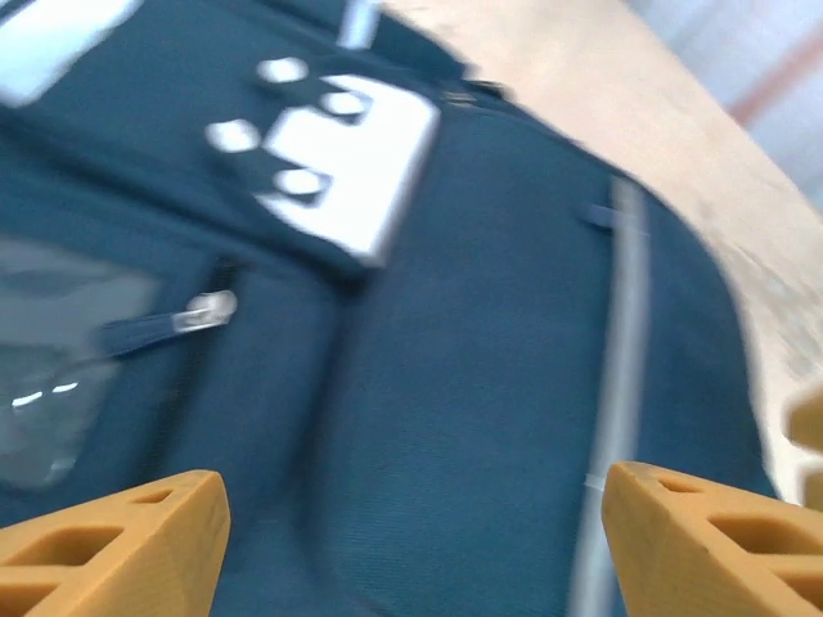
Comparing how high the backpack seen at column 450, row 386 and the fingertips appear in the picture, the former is higher.
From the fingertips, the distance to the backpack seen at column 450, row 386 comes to 9.5 cm.
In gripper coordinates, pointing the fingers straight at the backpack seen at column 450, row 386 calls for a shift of 1.3 cm to the right and 3.6 cm down.
